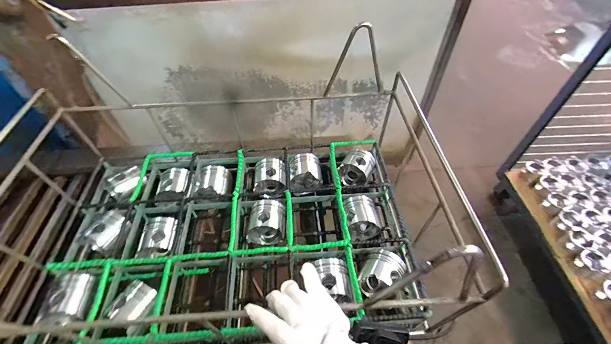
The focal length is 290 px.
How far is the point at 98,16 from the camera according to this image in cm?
104.8

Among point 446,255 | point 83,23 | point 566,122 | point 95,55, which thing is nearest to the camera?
point 446,255

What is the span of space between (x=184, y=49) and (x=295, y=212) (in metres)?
0.853

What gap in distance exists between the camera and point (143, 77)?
123.5 centimetres

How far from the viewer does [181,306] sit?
644 mm

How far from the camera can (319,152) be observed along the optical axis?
35.09 inches

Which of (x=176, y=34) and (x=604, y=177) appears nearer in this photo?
(x=176, y=34)

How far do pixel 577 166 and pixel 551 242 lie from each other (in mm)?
495

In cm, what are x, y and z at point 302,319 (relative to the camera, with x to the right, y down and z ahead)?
(-0.4, 18.5, 35.9)

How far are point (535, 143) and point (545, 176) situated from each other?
0.167m

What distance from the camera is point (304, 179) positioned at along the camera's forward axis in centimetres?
82.4

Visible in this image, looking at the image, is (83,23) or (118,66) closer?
(83,23)

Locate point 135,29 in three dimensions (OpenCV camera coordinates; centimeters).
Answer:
(-65.9, -55.3, 110.8)

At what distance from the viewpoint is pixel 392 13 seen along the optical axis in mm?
1289

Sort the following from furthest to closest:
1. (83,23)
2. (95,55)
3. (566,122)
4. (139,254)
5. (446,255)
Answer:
(566,122) > (95,55) > (83,23) > (139,254) > (446,255)

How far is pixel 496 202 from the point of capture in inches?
58.13

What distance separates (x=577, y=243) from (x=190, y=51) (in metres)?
1.778

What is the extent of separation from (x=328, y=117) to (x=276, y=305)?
48.08 inches

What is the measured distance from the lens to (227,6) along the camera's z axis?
107.4cm

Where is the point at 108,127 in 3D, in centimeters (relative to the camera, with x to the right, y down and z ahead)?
(-72.6, -16.4, 105.4)

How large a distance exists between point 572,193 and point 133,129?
1.999 meters

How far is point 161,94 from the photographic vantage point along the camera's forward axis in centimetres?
129.9

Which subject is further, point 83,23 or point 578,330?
point 578,330
